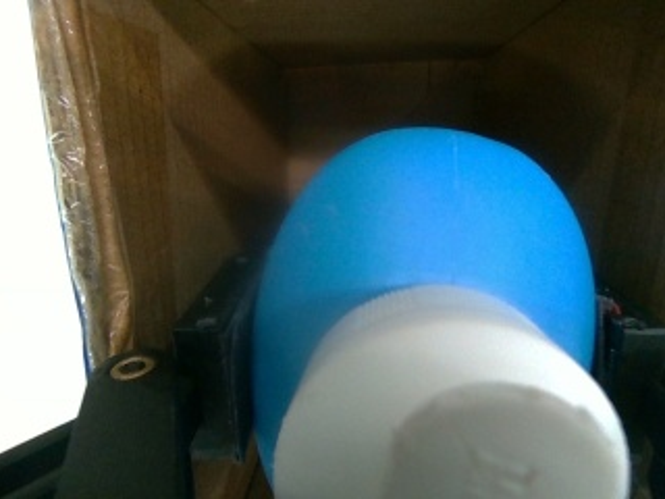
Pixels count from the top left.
> How far would I have to move to get from the white cap at pixel (454,406) to the blue bottle at pixel (433,229) in a straight line? Tell me briefly.
approx 3 cm
> How far do you reckon the surface at (449,98) is from the surface at (1,46)? Tell me briefly.
It comes to 23 cm.
> What's the z-distance of the white cap at pixel (454,406) from the camera? Tell me briefly.
Close to 4 cm.
> Depth of the surface at (77,464) from the viewer? Tell me briefly.
5 cm.
> Distance from camera to the blue bottle at pixel (433,229): does it exceed 10 cm? Reply YES or NO.
NO
